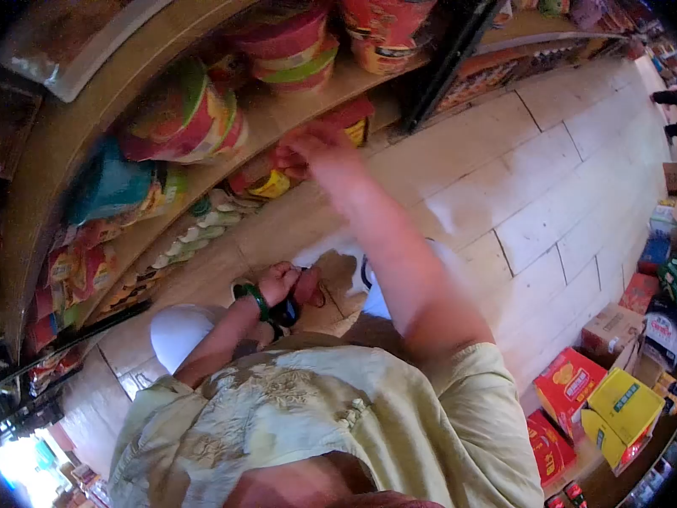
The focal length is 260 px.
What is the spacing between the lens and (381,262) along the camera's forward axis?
0.267 m

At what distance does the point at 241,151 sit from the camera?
384 millimetres

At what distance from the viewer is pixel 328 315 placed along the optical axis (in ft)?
2.645

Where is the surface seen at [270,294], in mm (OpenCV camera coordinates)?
(-120, 71, 444)

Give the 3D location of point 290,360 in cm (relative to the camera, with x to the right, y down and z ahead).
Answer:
(-5.5, 12.3, 27.9)

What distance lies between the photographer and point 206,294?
2.746ft

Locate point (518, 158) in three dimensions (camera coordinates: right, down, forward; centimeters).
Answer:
(64.2, -34.1, 71.8)

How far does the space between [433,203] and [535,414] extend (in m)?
1.117

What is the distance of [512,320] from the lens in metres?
0.799

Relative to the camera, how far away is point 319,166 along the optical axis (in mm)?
252

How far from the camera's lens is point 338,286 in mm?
798

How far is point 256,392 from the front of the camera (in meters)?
0.222

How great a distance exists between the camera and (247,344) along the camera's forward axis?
0.372 meters
